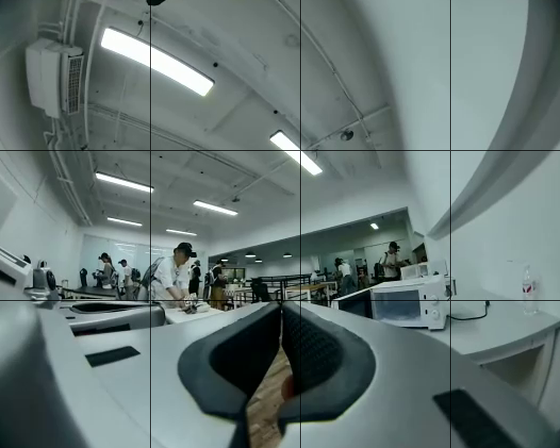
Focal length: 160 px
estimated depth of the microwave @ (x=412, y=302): 0.76 metres.
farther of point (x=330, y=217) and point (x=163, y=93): Point (x=330, y=217).
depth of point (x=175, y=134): 2.27 metres.
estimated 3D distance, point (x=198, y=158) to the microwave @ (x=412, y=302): 4.02 metres.
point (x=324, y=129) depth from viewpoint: 2.35 metres.
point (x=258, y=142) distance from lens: 2.71 metres.
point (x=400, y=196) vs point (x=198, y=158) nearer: Point (x=400, y=196).
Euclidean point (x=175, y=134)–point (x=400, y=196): 4.32 metres.
